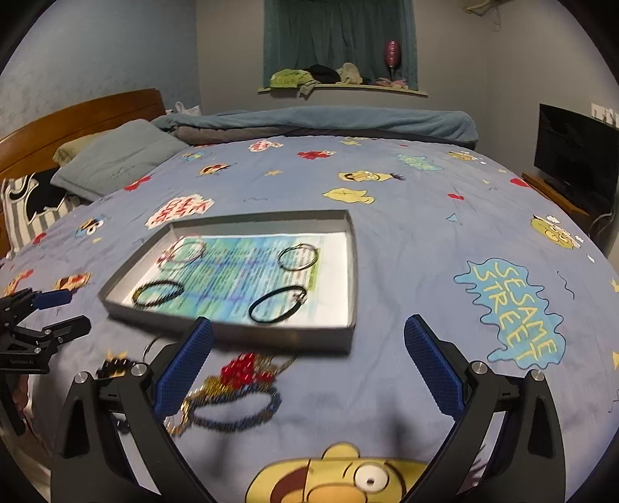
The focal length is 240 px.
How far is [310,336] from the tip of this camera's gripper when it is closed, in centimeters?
4.3

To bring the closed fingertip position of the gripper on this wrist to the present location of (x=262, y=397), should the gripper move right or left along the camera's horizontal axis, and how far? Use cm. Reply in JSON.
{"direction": "left", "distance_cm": 3.4}

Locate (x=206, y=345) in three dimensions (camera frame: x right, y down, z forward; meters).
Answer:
(-0.046, 0.042, 0.097)

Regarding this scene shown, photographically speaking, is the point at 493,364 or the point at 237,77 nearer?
the point at 493,364

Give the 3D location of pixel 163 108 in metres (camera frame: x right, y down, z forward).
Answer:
(-1.138, -1.155, 1.372)

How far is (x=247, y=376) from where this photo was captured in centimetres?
15.8

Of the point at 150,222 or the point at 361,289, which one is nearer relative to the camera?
the point at 361,289

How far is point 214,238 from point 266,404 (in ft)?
0.89

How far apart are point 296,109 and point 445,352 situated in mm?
1255

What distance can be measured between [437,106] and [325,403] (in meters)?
2.50

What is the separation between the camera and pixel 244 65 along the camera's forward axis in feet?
5.68

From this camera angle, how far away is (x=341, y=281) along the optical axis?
0.25 metres

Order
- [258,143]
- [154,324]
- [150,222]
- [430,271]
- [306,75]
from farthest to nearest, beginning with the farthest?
[306,75] > [258,143] > [150,222] > [430,271] > [154,324]

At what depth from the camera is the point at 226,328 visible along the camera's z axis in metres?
0.17

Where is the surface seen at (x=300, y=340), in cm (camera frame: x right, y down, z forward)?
(-0.4, 6.5, 17.1)

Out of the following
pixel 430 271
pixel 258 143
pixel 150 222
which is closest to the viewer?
pixel 430 271

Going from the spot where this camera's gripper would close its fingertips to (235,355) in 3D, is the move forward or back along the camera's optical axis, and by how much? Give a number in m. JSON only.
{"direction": "forward", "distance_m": 0.053}

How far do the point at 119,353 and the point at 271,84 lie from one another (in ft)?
7.75

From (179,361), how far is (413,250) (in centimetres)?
28.1

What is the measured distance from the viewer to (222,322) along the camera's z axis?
0.558ft

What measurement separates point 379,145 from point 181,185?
0.72 m

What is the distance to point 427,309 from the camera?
203 millimetres

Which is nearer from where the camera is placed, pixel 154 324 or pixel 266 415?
pixel 266 415

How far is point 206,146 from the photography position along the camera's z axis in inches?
43.24

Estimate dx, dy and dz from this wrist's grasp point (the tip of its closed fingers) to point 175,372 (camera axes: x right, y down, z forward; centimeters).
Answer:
(-4.7, 0.5, -6.3)

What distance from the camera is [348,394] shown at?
0.480 feet

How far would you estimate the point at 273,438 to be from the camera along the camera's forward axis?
125mm
